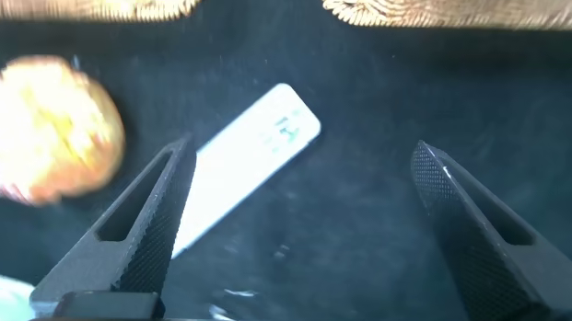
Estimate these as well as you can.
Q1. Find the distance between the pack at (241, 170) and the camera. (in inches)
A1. 7.0 in

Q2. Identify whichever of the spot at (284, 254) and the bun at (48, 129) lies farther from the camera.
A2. the spot at (284, 254)

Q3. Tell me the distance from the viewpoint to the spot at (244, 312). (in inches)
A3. 7.5 in

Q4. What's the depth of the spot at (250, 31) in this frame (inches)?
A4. 7.0 in

